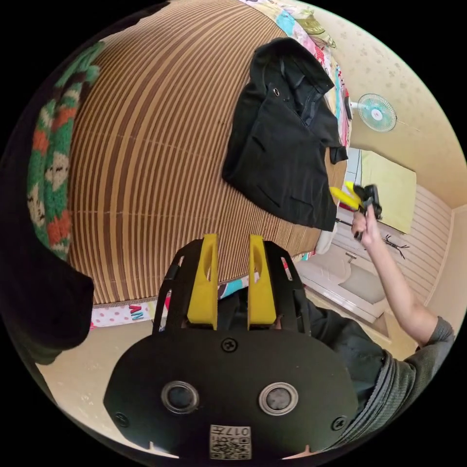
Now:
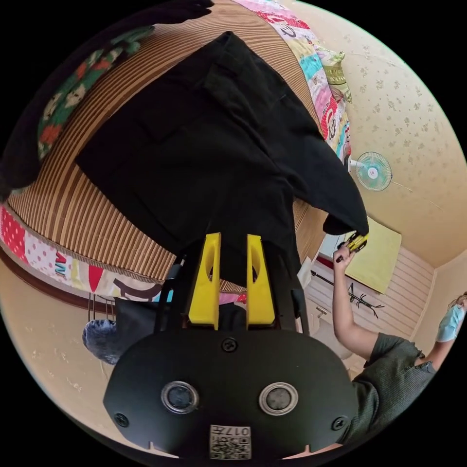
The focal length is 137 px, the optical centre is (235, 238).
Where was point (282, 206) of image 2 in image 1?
[303, 177]
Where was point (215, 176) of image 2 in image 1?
[247, 179]
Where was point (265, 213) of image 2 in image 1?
[291, 190]
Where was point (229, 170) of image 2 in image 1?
[257, 168]
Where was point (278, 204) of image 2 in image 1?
[300, 177]
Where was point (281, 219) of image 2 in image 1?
[304, 188]
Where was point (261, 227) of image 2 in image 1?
[290, 203]
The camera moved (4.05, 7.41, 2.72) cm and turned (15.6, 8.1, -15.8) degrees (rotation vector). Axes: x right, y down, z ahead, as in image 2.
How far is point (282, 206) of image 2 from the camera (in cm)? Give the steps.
Match in image 1: (303, 177)
Lens distortion: too large to triangulate
Depth by eye ≈ 39.9 cm
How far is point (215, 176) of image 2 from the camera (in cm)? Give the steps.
Match in image 1: (247, 179)
Lens distortion: small
Without the rotation = (247, 179) rotated by (-15.6, -8.1, 15.8) degrees = (237, 222)
Disparity in y = 222 - 176 = 46 px
Pixels from centre = 222 - 238 = -16 px
Depth = (focal length · move down - pixels from centre · move ahead) / disparity = (137 · 7.41 - (-16) · 2.72) / 46 = (1015.17 - (-43.52)) / 46 = 1058.69 / 46 = 23.0 cm
